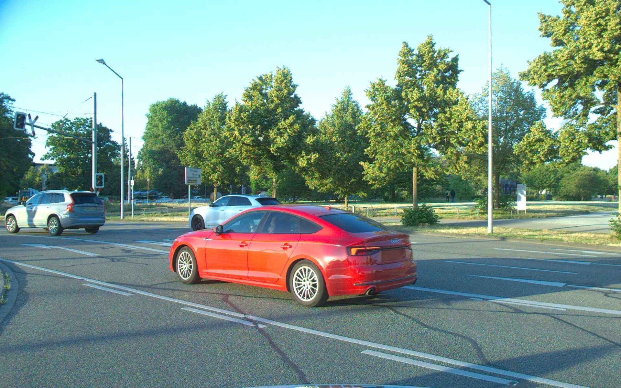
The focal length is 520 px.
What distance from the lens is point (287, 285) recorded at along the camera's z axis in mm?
7626

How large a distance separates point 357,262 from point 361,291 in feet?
1.20

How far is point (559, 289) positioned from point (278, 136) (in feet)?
77.9

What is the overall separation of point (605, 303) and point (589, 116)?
15205 mm

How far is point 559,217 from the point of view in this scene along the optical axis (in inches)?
1259

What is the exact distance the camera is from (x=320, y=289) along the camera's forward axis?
282 inches

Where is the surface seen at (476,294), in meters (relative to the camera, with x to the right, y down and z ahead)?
(2.64, 1.61, 8.56)

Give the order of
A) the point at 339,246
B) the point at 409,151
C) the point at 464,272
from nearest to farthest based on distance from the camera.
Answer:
the point at 339,246 → the point at 464,272 → the point at 409,151

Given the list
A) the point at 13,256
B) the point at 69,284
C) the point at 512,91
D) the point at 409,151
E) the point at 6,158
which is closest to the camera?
the point at 69,284

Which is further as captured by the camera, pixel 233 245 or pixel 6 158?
pixel 6 158

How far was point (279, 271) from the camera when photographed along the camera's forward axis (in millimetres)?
7717

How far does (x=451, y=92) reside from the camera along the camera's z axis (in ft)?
83.7

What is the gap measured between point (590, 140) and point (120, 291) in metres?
18.5

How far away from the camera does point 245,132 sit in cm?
3119

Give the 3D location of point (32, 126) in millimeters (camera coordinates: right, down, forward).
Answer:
(-17070, -3708, 31454)

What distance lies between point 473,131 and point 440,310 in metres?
18.5

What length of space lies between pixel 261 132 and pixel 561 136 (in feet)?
58.8

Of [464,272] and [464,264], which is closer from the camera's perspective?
[464,272]

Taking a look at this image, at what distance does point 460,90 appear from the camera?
2526cm

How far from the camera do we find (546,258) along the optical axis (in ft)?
46.0

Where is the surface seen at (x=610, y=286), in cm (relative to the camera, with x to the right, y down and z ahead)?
(533, 166, 944)

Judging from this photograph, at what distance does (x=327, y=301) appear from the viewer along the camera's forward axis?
716 cm
